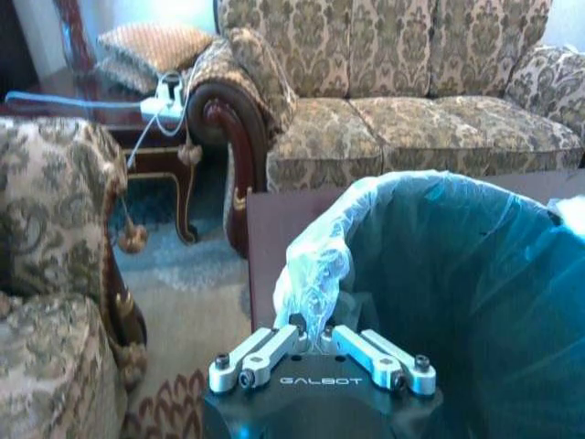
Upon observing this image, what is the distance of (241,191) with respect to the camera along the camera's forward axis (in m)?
1.342

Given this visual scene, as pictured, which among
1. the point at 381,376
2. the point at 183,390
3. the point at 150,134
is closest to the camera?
the point at 381,376

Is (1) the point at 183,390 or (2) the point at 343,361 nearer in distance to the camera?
(2) the point at 343,361

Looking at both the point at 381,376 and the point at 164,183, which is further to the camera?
the point at 164,183

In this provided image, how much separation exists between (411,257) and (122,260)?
154.4 centimetres

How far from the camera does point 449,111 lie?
1721 millimetres

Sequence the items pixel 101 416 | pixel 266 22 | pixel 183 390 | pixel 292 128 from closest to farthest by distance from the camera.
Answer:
pixel 101 416, pixel 183 390, pixel 292 128, pixel 266 22

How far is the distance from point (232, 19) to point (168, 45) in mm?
356

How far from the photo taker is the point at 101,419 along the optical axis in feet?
2.476

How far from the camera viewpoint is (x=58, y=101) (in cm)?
136.0

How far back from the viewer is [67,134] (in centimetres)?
74.6

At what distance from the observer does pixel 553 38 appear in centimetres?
224.9

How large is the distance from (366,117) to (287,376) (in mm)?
1583

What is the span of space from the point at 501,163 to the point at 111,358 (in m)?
1.725

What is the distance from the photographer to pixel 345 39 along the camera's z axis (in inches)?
68.70

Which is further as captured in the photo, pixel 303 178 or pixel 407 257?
pixel 303 178

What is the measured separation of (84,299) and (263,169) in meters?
0.799

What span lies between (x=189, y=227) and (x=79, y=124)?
2.619 feet

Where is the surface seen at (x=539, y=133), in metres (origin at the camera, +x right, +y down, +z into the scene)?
(1.233, -0.335, 1.501)

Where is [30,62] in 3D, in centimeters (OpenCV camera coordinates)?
(-163.5, -73.1, 181.1)

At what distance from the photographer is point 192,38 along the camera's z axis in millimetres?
1580

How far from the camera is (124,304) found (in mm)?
925

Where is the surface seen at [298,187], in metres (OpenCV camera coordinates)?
(0.006, -0.115, 1.338)
